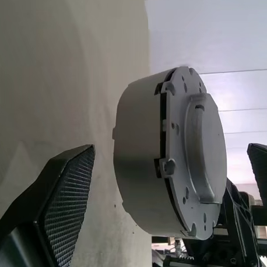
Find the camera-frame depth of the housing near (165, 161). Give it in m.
0.082 metres.
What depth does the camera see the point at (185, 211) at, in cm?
8.8 centimetres.
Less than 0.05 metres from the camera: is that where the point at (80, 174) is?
No.
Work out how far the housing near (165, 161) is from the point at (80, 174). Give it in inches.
1.2 inches.
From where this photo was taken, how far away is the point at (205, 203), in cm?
10.3 centimetres.
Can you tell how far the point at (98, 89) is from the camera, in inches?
8.3 inches.
